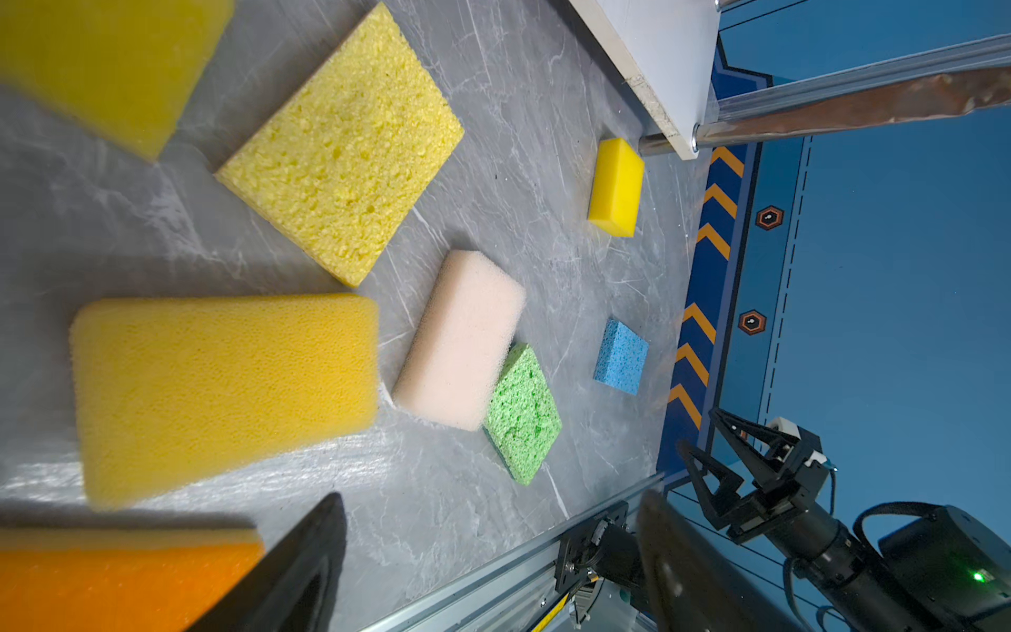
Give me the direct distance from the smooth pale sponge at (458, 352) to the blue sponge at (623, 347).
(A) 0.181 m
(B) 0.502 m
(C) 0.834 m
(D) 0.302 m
(D)
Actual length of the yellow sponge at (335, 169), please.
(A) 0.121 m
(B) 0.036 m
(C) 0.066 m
(A)
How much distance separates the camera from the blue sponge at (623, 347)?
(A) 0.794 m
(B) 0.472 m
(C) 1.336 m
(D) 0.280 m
(B)
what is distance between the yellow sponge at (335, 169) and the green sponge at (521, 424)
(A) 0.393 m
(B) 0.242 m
(B)
